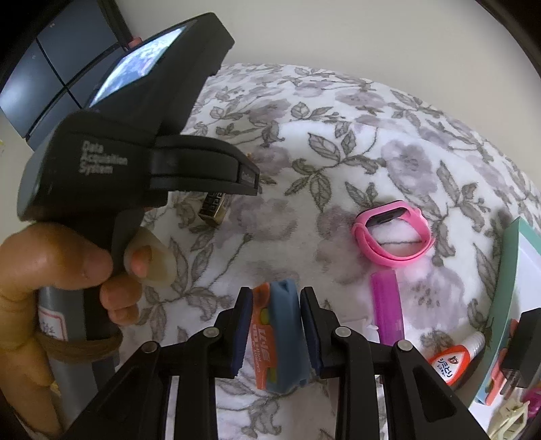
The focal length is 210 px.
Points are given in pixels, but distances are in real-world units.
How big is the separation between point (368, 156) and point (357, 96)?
14.2 cm

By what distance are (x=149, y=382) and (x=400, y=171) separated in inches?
9.12

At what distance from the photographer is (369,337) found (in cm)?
11.9

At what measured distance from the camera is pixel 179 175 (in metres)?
0.058

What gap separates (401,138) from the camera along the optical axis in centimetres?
17.9

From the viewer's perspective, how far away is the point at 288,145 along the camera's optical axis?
212 millimetres

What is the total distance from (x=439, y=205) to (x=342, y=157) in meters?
0.107

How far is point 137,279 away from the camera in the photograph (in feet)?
0.258

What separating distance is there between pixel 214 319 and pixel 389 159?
0.710 feet

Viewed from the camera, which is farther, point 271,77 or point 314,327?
point 271,77

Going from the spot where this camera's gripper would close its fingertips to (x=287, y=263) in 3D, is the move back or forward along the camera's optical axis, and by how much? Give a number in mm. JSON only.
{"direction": "forward", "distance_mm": 26}

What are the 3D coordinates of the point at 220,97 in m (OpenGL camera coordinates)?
(-0.101, 0.266, -0.321)

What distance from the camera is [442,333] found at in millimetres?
103

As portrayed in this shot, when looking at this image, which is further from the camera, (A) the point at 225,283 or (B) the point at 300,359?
(A) the point at 225,283

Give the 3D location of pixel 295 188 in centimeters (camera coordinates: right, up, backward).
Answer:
(1.9, 4.5, -18.4)

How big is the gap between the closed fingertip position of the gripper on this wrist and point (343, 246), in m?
0.063

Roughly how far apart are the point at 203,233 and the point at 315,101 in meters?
0.237

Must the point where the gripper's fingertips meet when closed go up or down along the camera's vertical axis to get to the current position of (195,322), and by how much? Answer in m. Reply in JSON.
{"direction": "down", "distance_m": 0.031}

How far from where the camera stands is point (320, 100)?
0.812ft

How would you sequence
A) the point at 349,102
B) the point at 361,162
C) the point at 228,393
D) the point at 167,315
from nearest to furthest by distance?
1. the point at 228,393
2. the point at 167,315
3. the point at 361,162
4. the point at 349,102

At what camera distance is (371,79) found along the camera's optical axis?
0.261 meters

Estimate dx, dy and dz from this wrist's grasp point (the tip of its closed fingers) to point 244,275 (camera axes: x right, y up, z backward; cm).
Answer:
(-2.4, 0.8, -3.0)

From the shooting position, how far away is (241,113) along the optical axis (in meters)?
0.271

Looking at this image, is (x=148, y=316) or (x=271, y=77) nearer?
(x=148, y=316)

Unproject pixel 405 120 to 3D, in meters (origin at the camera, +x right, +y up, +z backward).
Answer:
(0.170, 0.153, -0.198)

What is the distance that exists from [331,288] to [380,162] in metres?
0.134

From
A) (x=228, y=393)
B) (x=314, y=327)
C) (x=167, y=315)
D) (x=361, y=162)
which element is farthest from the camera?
(x=361, y=162)
